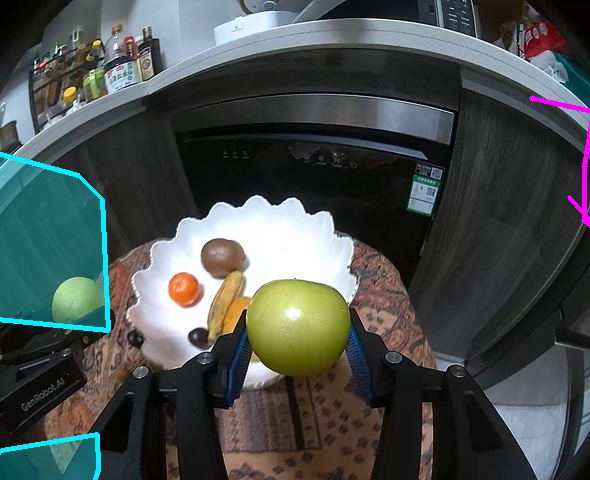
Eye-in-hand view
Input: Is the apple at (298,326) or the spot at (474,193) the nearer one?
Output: apple at (298,326)
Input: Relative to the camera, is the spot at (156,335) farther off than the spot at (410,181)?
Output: no
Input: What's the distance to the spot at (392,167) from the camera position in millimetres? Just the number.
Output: 309
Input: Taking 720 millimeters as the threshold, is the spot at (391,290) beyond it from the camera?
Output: no
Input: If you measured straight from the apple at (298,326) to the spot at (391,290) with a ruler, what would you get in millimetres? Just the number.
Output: 240
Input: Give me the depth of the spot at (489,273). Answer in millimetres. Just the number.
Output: 326
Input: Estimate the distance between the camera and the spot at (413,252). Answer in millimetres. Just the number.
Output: 394
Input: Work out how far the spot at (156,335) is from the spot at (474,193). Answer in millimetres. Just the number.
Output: 476
